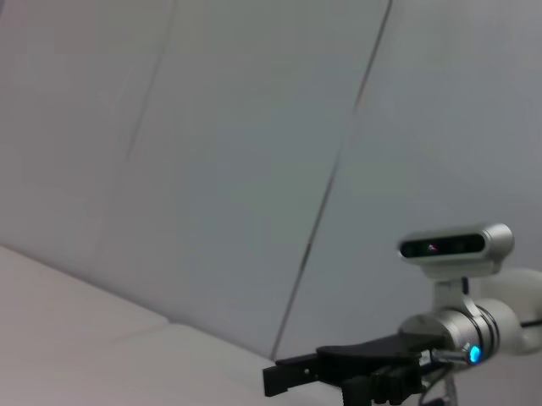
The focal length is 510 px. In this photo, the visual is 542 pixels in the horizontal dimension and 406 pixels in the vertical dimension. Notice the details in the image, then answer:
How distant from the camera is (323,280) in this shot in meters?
0.846

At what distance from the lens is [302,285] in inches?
33.74

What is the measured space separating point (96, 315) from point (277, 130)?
423 mm

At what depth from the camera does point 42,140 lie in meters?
1.030

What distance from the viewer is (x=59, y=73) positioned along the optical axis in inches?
40.52

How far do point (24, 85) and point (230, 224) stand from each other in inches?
20.67

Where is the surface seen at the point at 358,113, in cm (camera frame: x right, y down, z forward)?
(15.3, -15.4, 85.3)

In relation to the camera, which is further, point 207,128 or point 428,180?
point 207,128

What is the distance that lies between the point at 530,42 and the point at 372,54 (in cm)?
23.4

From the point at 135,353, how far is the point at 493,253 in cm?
47.9

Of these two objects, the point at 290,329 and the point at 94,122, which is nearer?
the point at 290,329

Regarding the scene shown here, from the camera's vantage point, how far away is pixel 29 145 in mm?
1038

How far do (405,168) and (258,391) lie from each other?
403mm

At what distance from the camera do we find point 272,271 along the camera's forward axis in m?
0.876

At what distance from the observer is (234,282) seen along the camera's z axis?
0.895 metres

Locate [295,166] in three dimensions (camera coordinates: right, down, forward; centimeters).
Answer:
(5.0, -6.9, 87.7)

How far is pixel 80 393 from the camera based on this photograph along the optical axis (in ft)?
1.803

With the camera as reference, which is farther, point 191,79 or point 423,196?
point 191,79

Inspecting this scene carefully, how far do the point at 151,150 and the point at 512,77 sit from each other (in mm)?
618

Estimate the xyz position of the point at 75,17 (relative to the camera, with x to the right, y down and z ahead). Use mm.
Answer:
(-374, -375, 1028)

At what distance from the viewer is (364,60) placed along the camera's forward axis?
860 millimetres
